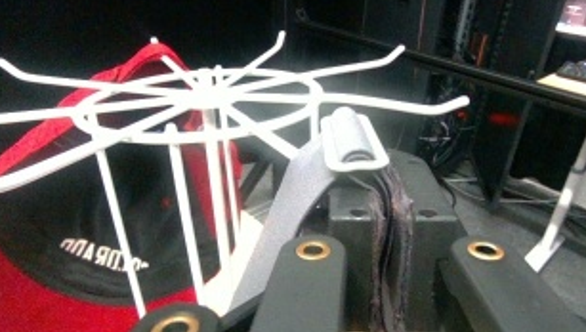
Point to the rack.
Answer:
(207, 96)

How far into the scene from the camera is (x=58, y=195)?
36.1 centimetres

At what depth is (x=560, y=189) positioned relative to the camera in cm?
185.8

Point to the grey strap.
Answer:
(296,197)

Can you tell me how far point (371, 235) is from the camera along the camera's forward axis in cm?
7.9

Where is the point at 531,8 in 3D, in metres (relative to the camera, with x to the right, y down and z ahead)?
(0.858, -0.567, 1.407)

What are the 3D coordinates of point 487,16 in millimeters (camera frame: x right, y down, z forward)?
(867, -668, 1764)

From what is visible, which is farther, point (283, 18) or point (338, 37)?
point (283, 18)

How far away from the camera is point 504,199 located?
6.043 ft

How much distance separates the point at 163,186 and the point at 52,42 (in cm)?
92.2

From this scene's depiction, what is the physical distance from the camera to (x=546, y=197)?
1859mm

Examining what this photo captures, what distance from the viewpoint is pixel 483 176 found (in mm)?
1770

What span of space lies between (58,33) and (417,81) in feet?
3.68

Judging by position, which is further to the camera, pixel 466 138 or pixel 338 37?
pixel 466 138

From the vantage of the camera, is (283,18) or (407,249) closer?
(407,249)

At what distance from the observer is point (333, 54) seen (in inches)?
64.42

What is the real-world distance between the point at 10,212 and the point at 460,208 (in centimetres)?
178.3

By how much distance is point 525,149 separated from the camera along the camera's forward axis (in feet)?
6.30

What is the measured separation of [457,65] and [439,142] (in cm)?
81.9
